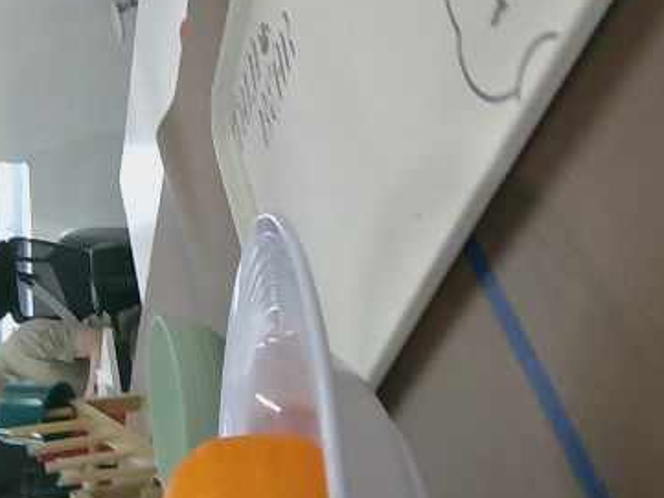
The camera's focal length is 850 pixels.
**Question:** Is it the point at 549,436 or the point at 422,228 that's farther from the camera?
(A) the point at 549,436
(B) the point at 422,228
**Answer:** (B)

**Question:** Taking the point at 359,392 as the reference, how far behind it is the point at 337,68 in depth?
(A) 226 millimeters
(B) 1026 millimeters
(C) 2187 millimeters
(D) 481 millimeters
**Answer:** (A)

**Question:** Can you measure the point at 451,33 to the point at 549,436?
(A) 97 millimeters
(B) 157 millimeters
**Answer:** (B)

